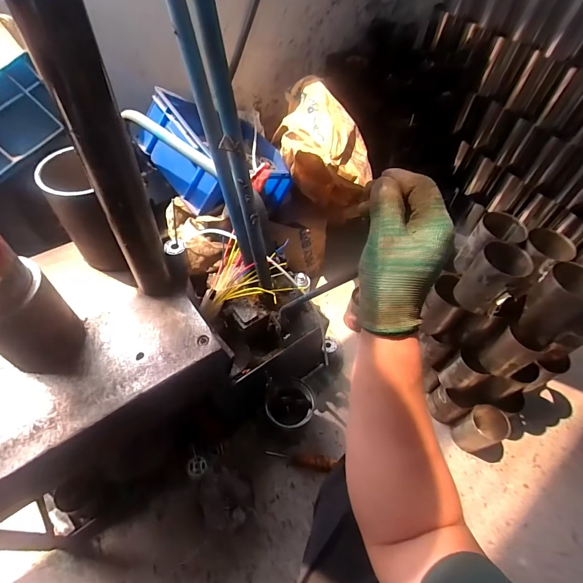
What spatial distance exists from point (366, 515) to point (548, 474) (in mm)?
832

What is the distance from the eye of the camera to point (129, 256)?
1.878ft

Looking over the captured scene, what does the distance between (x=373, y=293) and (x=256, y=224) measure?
33.8 centimetres

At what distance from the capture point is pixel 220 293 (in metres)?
0.740

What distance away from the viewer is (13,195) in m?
0.690

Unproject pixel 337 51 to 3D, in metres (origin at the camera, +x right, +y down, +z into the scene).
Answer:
(0.170, -0.888, 1.300)

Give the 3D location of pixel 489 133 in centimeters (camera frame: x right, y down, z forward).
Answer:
(70.5, -56.3, 125.5)

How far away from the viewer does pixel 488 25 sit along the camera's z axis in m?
1.122

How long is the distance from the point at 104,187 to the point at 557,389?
1246 millimetres

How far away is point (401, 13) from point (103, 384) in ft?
5.319

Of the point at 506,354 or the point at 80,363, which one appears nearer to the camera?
the point at 80,363

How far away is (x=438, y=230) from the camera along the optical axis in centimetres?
29.1

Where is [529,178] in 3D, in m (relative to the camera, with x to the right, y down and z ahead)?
(0.801, -0.381, 1.184)

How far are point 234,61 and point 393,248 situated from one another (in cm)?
108.8

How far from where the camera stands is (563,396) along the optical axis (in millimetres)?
1001

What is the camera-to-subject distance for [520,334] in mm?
831

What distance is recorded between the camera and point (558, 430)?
96.6 cm

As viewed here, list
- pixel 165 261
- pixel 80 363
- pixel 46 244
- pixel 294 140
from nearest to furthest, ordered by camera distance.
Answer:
pixel 80 363 → pixel 165 261 → pixel 46 244 → pixel 294 140

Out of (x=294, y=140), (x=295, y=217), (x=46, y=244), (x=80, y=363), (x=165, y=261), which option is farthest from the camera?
(x=295, y=217)

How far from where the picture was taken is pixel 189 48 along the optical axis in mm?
472

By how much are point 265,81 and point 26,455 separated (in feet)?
4.004

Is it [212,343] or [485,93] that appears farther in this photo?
[485,93]

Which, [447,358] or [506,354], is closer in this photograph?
[506,354]
